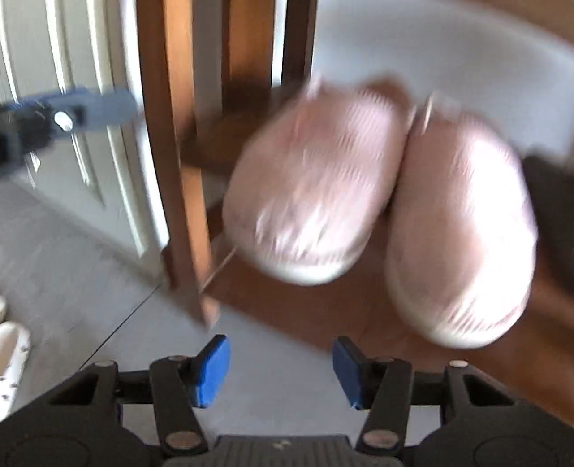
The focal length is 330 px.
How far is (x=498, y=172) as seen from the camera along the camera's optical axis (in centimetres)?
18.1

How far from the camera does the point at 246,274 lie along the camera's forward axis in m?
0.422

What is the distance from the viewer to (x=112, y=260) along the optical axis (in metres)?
0.559

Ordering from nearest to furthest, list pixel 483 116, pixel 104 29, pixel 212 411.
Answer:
1. pixel 104 29
2. pixel 212 411
3. pixel 483 116

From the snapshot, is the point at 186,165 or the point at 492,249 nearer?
the point at 492,249

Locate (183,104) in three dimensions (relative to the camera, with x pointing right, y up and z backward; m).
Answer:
(-0.081, 0.103, -0.243)

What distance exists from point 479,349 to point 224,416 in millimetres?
332

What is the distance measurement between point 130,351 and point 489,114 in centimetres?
66.1

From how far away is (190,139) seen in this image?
0.887ft

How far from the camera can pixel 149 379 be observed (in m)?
0.077

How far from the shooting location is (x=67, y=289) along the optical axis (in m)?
0.506

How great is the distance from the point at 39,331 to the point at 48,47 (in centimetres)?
44.1

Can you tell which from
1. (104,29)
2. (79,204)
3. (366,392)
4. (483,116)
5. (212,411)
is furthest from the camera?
(79,204)

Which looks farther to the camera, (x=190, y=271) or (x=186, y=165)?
(x=190, y=271)

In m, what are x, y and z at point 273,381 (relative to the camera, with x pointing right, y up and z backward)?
(-0.019, -0.194, -0.414)

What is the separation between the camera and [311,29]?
40.3cm

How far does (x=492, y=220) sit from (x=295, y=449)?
17.7 cm

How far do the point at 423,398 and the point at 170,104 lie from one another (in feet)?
0.808

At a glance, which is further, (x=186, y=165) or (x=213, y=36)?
(x=213, y=36)

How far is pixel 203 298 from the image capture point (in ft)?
1.356

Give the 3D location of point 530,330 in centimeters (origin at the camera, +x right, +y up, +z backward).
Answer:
(34.3, -12.7, -36.5)

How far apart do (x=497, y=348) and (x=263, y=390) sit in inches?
12.27

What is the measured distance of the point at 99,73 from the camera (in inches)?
10.68
